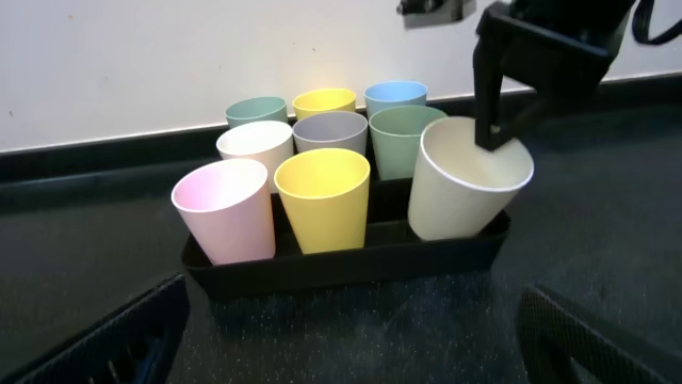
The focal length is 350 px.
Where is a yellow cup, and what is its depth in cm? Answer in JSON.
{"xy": [323, 176], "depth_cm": 30.7}
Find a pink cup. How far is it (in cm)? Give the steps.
Position in the image: (221, 193)
Opposite edges: (216, 162), (229, 262)
Span in the image = √((229 - 216)² + (262 - 162)²) = 101 px
True span ≈ 8.5 cm
Distance = focal length × true span / span in the image = 350 × 8.5 / 101 = 29.5 cm
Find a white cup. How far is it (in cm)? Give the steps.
Position in the image: (453, 190)
Opposite edges: (414, 173), (518, 191)
Span in the image = √((518 - 414)² + (191 - 173)²) = 106 px
True span ≈ 7.2 cm
Distance = focal length × true span / span in the image = 350 × 7.2 / 106 = 23.8 cm
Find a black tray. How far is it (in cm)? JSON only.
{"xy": [396, 256], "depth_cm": 26.8}
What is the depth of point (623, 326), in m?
0.234
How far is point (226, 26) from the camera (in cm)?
42.3
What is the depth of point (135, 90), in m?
0.462
